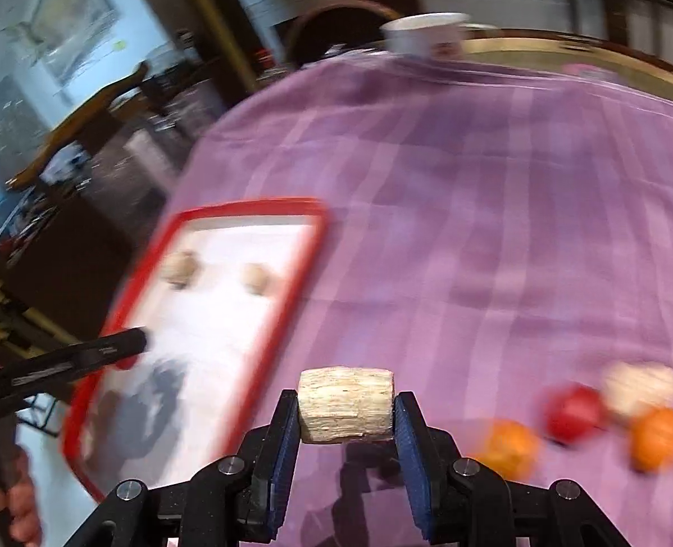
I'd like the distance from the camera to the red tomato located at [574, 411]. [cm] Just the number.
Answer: 12.6
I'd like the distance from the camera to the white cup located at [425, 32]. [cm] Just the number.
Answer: 33.2
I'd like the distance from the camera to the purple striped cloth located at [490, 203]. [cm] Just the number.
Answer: 25.2
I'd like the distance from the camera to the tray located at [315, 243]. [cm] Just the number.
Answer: 26.9
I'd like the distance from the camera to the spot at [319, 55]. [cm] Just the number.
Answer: 155.5
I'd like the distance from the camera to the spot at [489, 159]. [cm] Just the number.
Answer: 28.6
